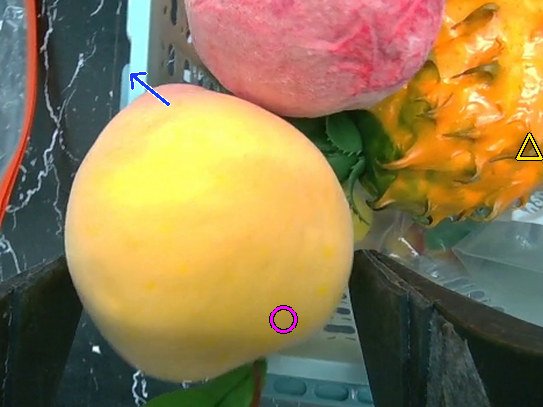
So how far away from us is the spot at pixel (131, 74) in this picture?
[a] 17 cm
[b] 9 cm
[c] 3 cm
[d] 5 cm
a

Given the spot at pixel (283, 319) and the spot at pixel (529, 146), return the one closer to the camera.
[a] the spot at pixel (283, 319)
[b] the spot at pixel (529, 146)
a

